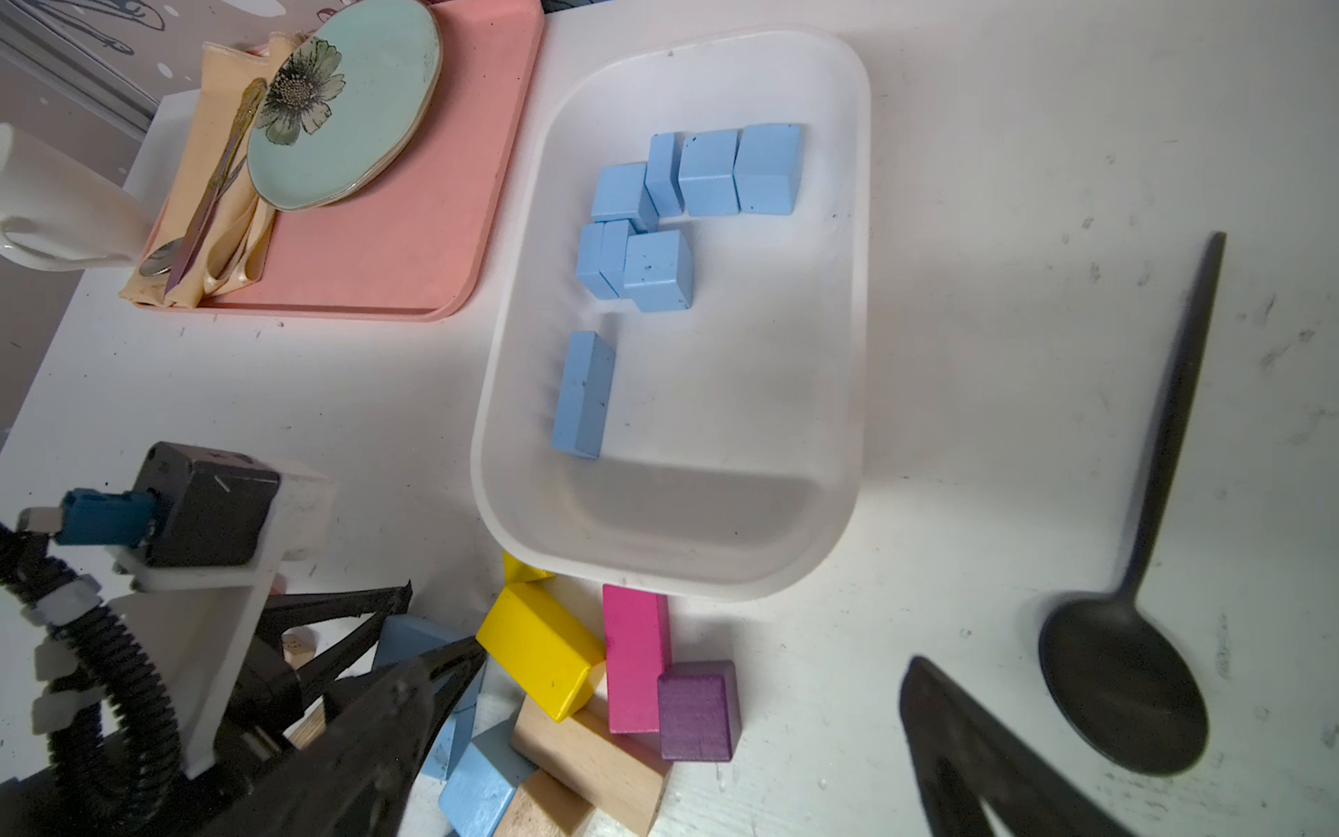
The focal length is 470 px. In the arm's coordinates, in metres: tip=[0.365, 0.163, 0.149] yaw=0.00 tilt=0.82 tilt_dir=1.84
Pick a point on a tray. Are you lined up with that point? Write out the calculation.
Tray: pixel (738, 406)
Going straight down, the gripper lands at: (749, 624)
Error right in the picture ≈ 0.000 m
Error up in the picture ≈ 0.099 m
Picture right, in the arm's axes = (cos(yaw), sin(yaw)) = (cos(0.00), sin(0.00)) = (1.000, 0.000)
Picture up, in the arm's axes = (-sin(yaw), cos(yaw)) = (0.000, 1.000)
Move = error right × picture right + error up × picture up = 0.000 × (1.000, 0.000) + 0.099 × (0.000, 1.000) = (0.000, 0.099) m
Target = tip + move = (0.365, 0.163) + (0.000, 0.099) = (0.365, 0.262) m
Length of the move = √(0.000² + 0.099²) = 0.099 m
Lined up (within 0.02 m)? 0.099 ≥ 0.02, so no
